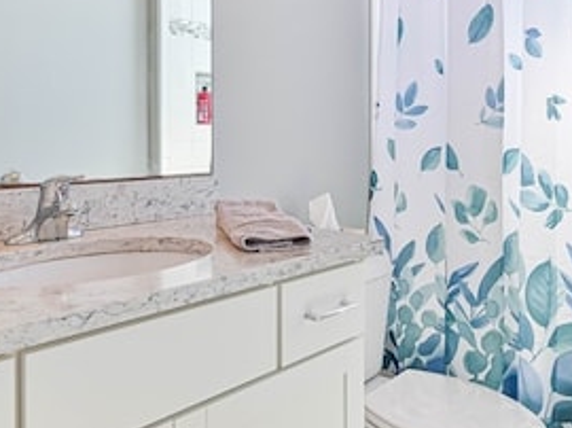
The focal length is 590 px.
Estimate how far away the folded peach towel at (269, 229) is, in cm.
116.6
